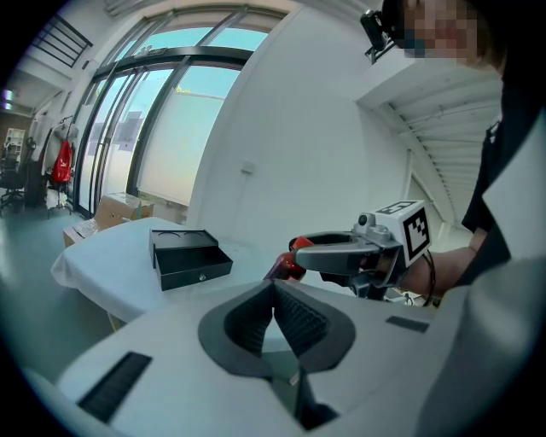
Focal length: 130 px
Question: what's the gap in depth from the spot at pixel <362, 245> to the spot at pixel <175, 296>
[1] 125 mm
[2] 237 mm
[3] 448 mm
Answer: 1

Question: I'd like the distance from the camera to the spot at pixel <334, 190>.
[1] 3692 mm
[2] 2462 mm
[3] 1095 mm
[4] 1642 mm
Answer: 3

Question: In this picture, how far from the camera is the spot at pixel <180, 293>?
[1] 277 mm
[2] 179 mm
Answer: 1

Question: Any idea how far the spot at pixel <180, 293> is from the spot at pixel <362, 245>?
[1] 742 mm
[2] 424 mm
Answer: 2

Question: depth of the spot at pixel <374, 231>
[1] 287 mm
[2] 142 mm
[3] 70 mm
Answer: 2

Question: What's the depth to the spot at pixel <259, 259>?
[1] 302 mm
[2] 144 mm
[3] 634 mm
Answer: 3

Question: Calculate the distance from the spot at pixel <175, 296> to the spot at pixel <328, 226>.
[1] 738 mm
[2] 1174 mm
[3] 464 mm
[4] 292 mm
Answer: 2

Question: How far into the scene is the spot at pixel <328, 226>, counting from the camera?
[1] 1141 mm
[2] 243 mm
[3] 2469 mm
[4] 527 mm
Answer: 1

